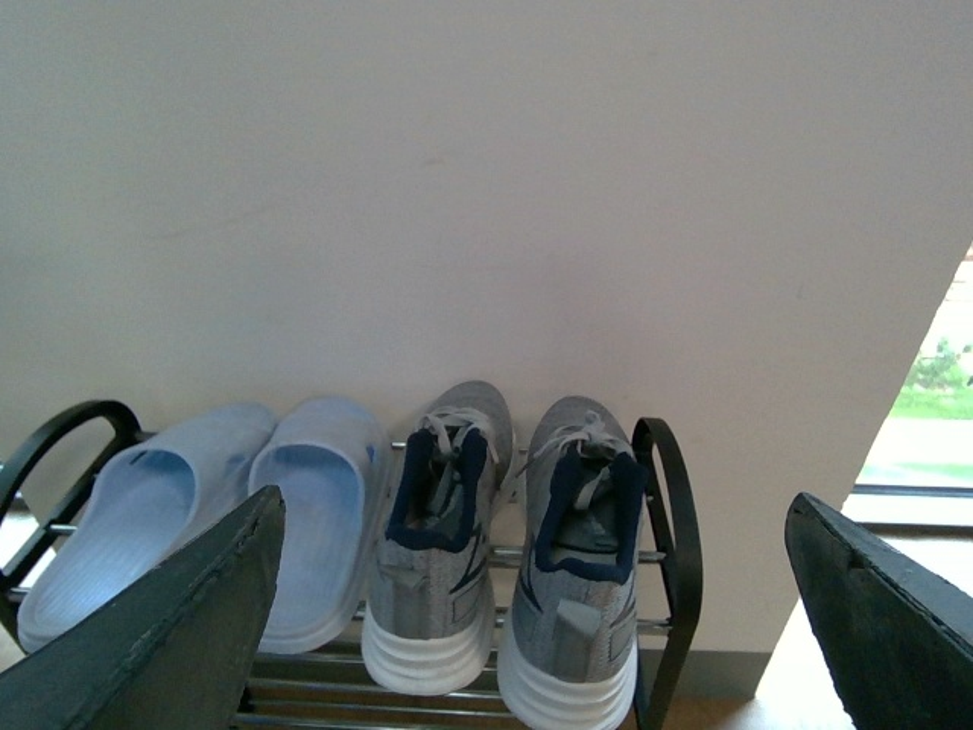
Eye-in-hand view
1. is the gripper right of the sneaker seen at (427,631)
yep
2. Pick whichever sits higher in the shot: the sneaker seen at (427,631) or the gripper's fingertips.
the gripper's fingertips
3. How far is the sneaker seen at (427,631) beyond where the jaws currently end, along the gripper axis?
14.2 centimeters
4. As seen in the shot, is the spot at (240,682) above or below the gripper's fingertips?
below
